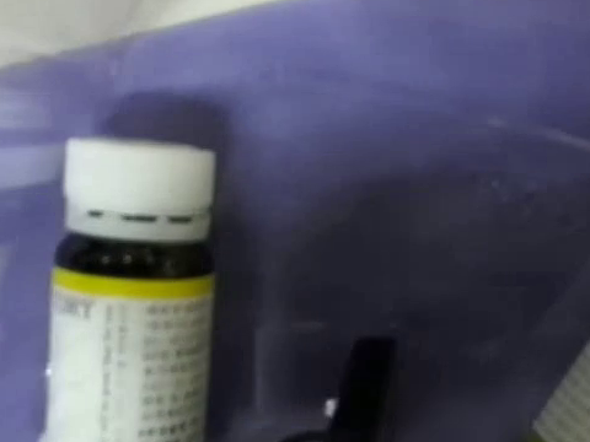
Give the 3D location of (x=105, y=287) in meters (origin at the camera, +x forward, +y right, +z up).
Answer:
(0.139, -0.028, -0.010)

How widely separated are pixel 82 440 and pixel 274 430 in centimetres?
3.8

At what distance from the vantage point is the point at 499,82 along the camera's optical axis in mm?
158

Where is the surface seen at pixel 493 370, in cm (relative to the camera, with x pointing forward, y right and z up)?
(16.5, 3.7, -2.8)

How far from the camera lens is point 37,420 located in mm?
167

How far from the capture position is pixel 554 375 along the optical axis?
165 millimetres

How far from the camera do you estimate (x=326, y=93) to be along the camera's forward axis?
15.9cm

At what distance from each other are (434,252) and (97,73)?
0.065 meters

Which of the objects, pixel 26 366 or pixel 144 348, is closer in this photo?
pixel 144 348

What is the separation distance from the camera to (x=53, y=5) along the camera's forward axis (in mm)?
158

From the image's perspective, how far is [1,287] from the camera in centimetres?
16.4

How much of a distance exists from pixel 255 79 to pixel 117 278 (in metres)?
0.043

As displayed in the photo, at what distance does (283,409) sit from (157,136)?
2.10 inches

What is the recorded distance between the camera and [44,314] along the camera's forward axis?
164 millimetres

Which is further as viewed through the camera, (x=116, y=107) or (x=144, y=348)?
(x=116, y=107)

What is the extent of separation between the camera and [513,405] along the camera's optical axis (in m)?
0.166

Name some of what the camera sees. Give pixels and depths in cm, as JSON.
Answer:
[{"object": "yellow-banded bottle", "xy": [127, 354], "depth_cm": 13.8}]
